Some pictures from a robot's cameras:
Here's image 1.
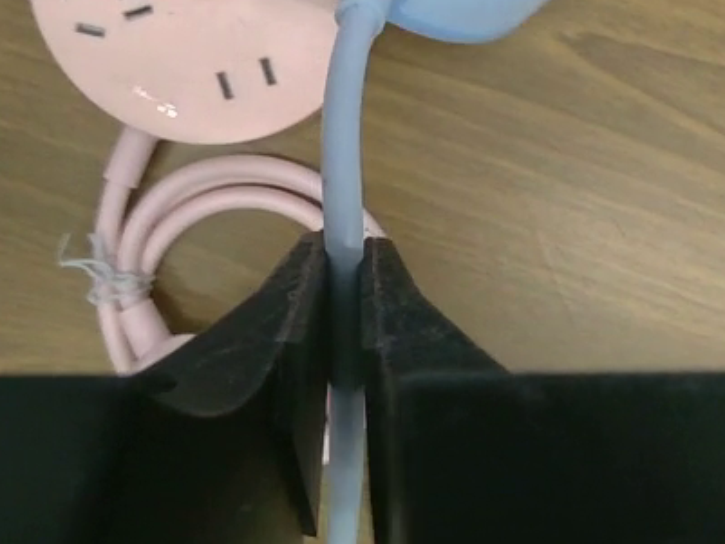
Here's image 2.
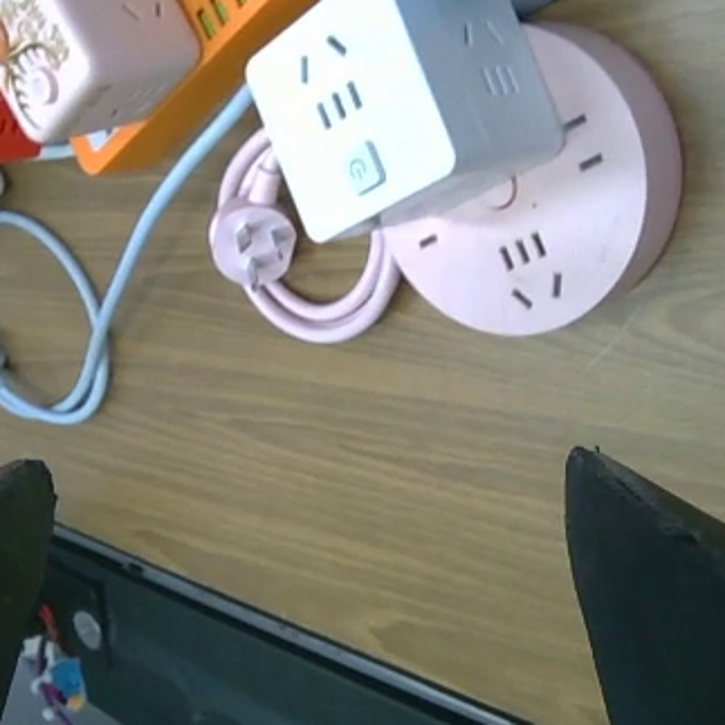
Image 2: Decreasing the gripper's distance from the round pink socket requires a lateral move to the right.
